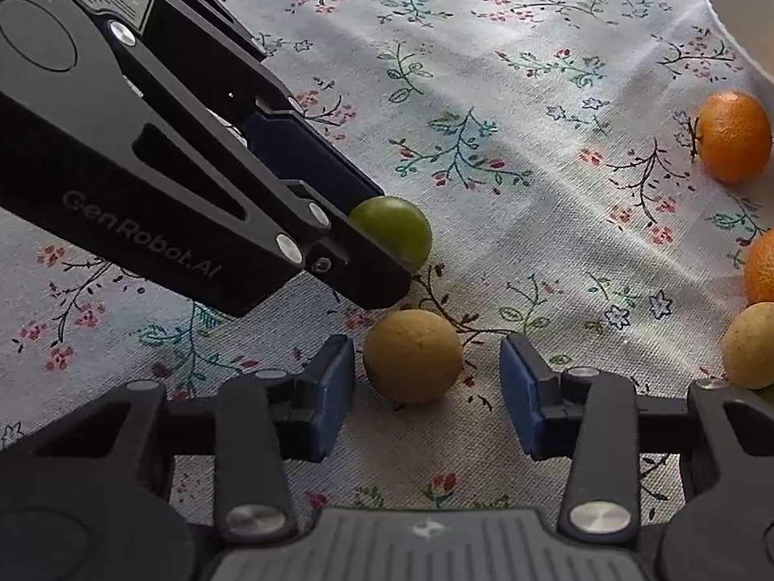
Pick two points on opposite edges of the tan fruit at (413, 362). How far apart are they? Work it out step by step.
Physical span ≈ 2.6 cm
Edges: (413, 308), (413, 405)
Apparent span = 405 - 308 = 97 px
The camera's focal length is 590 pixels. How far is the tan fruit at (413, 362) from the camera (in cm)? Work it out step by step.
Distance from the camera = focal length × physical span / apparent span = 590 × 2.6 / 97 = 15.8 cm
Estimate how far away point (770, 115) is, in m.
0.25
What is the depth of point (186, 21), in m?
0.14
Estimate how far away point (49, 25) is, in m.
0.08
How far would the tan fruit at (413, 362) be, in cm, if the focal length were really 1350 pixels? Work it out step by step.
Distance from the camera = focal length × physical span / apparent span = 1350 × 2.6 / 97 = 36.2 cm
